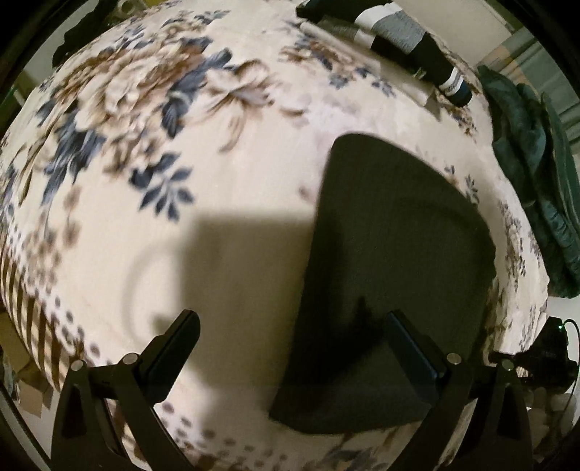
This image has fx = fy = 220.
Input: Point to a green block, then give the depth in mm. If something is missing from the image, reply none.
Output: none
